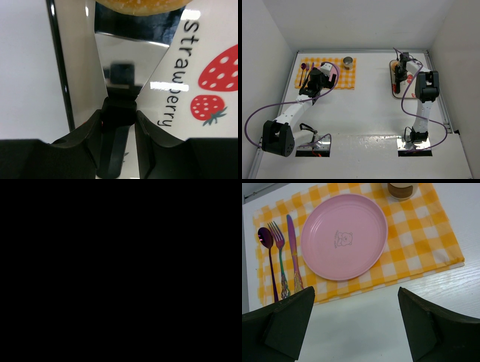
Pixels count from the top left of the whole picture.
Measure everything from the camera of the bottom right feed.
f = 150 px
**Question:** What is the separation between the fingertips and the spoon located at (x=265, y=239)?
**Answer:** 35.5 centimeters

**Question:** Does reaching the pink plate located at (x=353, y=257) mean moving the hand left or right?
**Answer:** left

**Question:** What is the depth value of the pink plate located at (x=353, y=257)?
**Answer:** 32.1 centimeters

